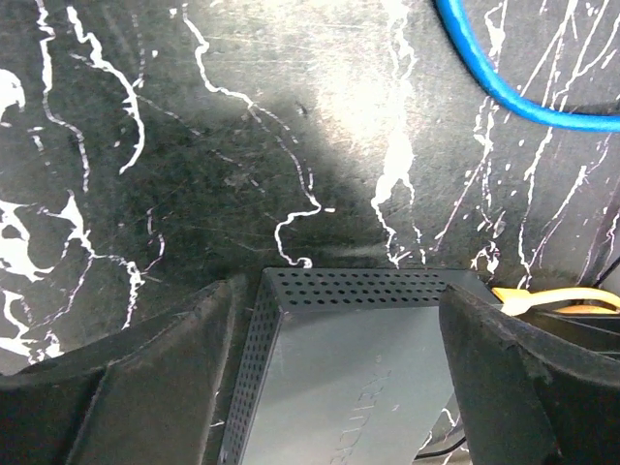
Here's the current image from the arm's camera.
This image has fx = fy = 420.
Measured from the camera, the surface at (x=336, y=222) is 15.2 cm away.
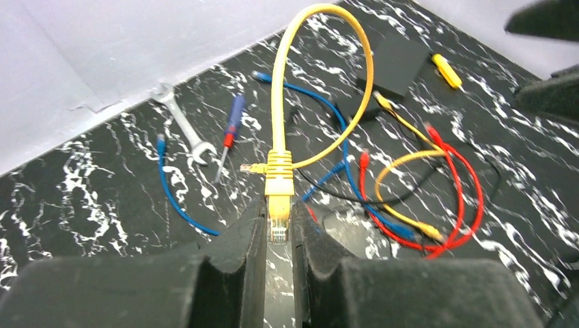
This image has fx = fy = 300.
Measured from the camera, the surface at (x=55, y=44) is 46.0 cm away.
